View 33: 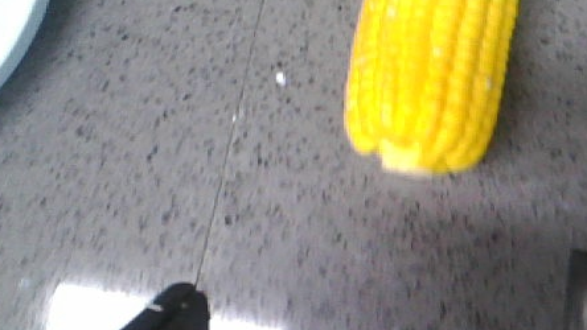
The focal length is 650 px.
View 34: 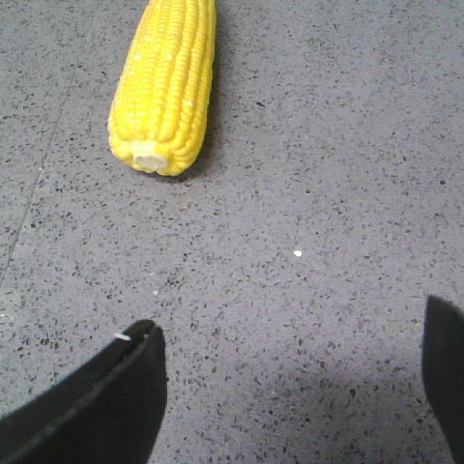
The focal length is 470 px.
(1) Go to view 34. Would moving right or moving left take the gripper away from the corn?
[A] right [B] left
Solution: [A] right
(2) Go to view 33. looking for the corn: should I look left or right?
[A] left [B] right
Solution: [B] right
